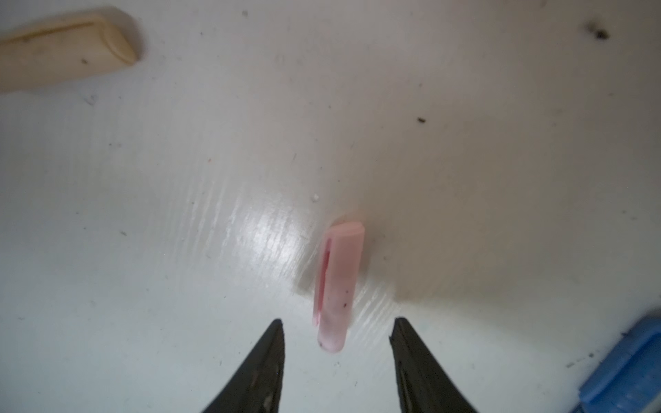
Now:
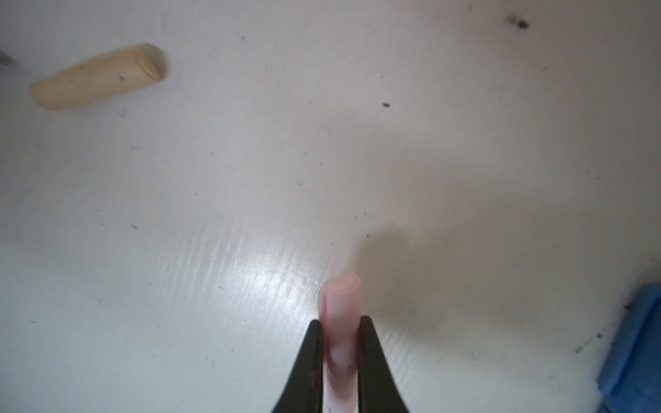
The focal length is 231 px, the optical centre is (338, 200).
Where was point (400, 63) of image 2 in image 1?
[441, 66]
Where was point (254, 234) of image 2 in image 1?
[260, 248]
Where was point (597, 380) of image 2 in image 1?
[580, 388]
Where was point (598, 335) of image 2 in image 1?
[590, 354]
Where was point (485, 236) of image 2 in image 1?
[503, 265]
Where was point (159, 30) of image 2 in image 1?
out of view
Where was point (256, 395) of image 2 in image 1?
hidden
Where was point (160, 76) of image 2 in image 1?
[136, 58]
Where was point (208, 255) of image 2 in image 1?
[209, 266]
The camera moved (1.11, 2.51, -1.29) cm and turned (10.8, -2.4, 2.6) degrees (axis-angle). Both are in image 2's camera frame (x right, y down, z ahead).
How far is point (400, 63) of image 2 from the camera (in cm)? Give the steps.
In image 1: (441, 66)
Lens distortion: small, but non-square pixels can throw off triangulation
Depth by eye ≈ 9.7 cm
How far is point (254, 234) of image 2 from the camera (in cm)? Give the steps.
In image 1: (260, 248)
Lens distortion: small
Corrected for the turn = (260, 248) rotated by (-10.8, 2.4, -2.6) degrees = (270, 298)
Disparity in y = 298 - 234 = 64 px
Pixels from centre = 298 - 200 = 98 px
Depth = (focal length × move down - pixels from centre × move ahead) / disparity = (231 × 2.51 - 98 × (-1.29)) / 64 = (579.81 - (-126.42)) / 64 = 706.23 / 64 = 11.0 cm
